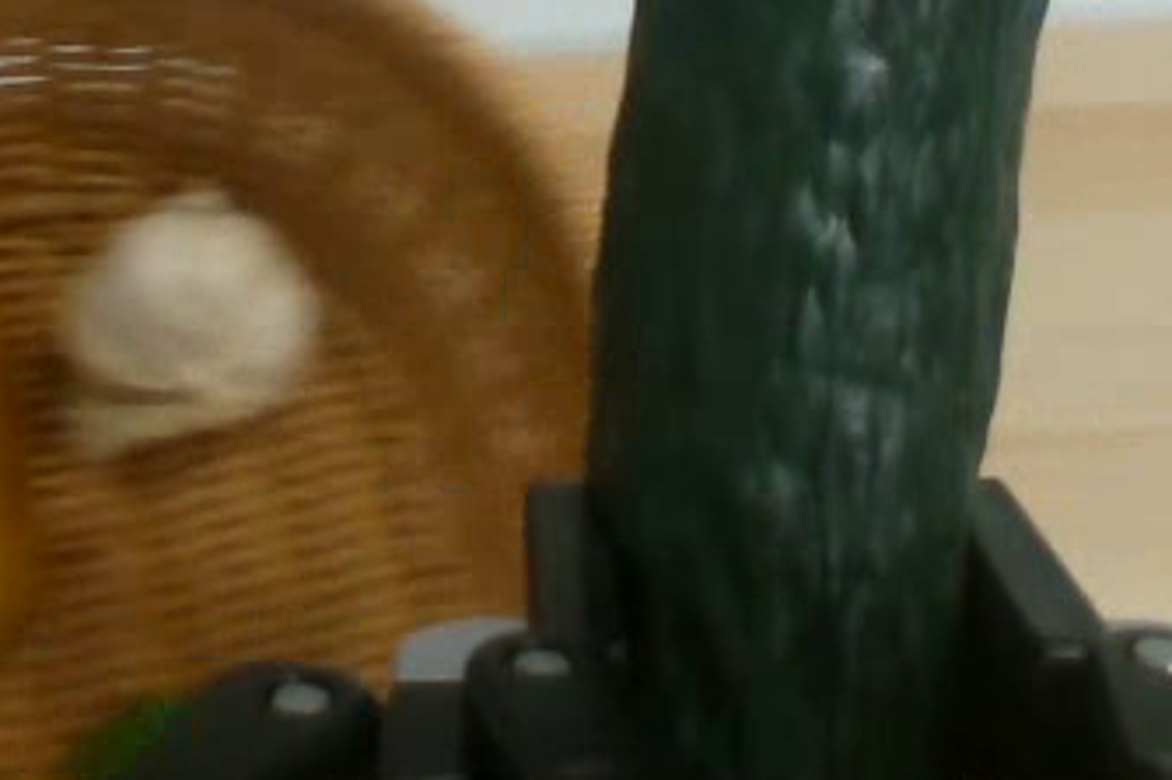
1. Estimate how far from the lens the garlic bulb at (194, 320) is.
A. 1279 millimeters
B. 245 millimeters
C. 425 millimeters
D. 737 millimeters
C. 425 millimeters
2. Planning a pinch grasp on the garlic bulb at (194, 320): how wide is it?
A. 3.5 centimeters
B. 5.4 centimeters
B. 5.4 centimeters
